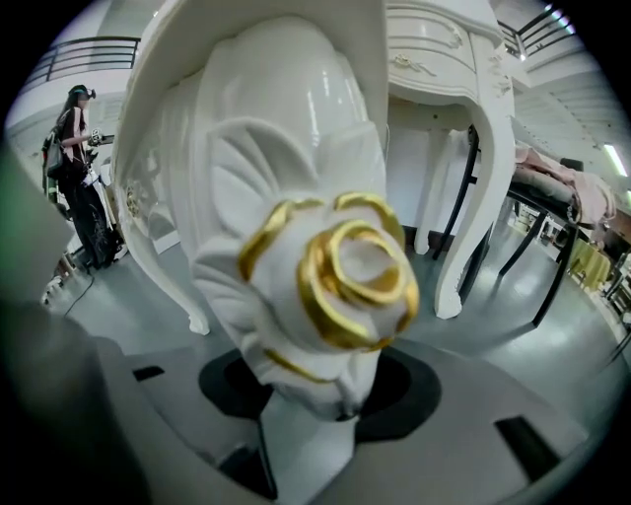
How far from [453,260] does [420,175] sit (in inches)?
19.08

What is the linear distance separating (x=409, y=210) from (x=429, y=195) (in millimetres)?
150

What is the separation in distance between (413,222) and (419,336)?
59.0cm

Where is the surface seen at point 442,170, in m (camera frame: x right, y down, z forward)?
(0.510, -0.351, 0.454)

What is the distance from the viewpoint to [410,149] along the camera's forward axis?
51.6cm

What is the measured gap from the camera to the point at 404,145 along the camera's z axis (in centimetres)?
51.3

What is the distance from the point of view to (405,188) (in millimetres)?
630

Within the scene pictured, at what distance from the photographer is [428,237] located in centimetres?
67.3

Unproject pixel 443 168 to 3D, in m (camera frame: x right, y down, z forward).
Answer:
(0.513, -0.358, 0.448)

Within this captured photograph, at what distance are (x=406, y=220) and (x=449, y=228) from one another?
0.727ft

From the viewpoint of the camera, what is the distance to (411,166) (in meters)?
0.563

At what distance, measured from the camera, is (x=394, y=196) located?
66.8 cm

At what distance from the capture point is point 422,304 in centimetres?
42.2

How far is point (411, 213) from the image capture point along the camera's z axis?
0.684 metres

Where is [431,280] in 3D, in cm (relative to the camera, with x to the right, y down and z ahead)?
(48.1, 10.5, 53.7)

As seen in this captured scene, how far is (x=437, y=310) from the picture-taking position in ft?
1.230
